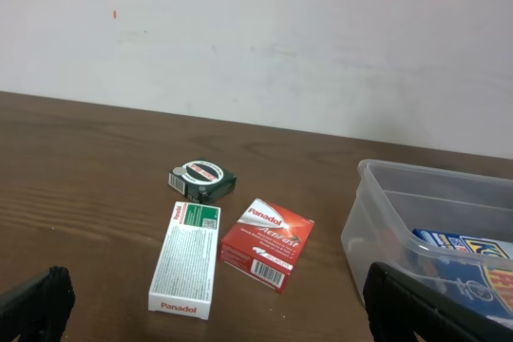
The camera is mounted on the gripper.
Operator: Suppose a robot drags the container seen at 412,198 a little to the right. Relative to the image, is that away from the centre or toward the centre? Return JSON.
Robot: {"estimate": "away from the centre"}
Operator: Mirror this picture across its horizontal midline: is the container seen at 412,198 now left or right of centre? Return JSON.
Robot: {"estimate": "right"}
